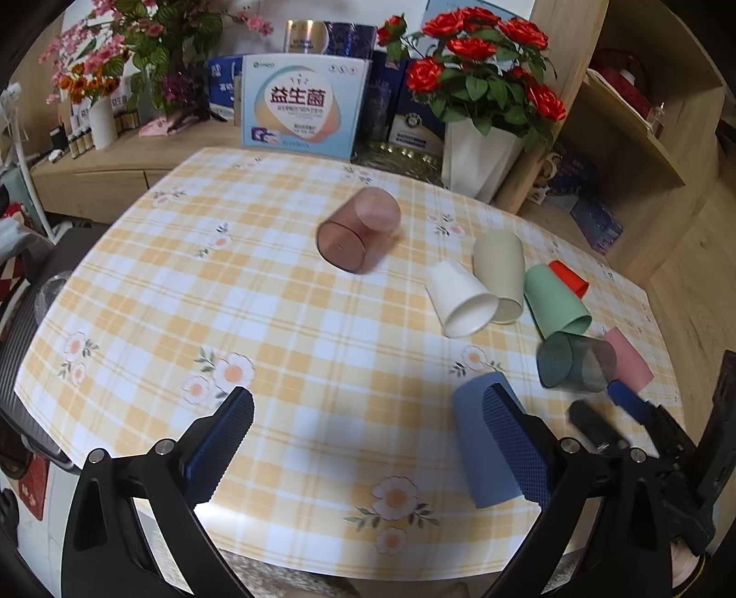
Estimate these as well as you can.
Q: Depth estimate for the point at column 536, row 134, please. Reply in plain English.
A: It's 13.7 inches away.
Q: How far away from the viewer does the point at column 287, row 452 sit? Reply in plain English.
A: It's 7.8 inches away.
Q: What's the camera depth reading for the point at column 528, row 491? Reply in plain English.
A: It's about 2.5 inches away.
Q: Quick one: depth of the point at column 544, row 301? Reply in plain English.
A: About 12.3 inches from the camera.
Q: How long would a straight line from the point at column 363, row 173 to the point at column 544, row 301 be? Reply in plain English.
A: Around 15.1 inches, point to point.
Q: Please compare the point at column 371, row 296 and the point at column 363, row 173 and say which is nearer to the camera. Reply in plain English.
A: I'd say the point at column 371, row 296.
